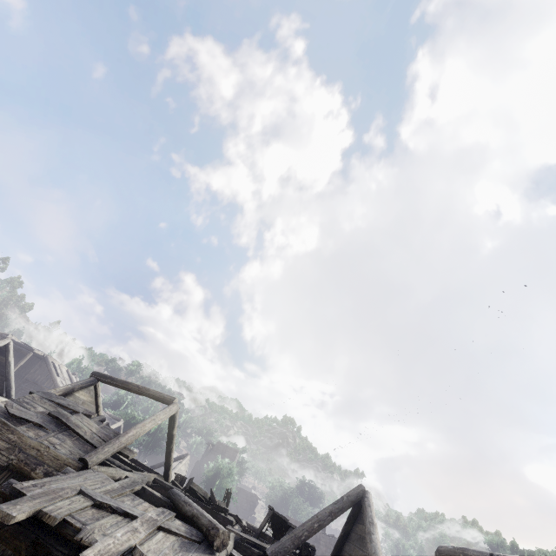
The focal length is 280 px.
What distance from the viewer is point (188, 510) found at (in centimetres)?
862

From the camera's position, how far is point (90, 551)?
5.09m

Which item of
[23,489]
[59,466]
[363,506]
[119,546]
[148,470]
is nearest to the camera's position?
[119,546]

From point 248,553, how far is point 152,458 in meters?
47.0

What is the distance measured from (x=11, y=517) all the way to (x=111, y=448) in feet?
14.4

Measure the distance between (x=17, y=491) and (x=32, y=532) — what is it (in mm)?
885

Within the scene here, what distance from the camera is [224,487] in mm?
37562

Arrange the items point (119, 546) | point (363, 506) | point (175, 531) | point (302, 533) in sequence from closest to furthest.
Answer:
point (119, 546) < point (175, 531) < point (302, 533) < point (363, 506)

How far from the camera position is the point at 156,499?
32.2 ft

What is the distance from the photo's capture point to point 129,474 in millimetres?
10758

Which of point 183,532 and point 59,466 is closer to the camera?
point 183,532

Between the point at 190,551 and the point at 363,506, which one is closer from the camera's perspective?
the point at 190,551

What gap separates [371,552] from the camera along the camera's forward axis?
8.60 m

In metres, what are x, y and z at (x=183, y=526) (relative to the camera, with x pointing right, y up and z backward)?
(-2.56, -6.74, -7.55)

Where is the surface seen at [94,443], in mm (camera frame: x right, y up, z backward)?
(-6367, -5735, -9633)

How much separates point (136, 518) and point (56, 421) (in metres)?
5.78

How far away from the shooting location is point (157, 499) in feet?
32.3

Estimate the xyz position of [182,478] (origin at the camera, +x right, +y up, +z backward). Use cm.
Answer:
(-503, -1049, -1456)

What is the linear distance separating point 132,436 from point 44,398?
426cm

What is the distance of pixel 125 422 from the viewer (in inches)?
1537

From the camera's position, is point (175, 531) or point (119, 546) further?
point (175, 531)

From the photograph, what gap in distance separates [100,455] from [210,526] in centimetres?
431

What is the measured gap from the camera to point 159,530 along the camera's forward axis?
22.4ft
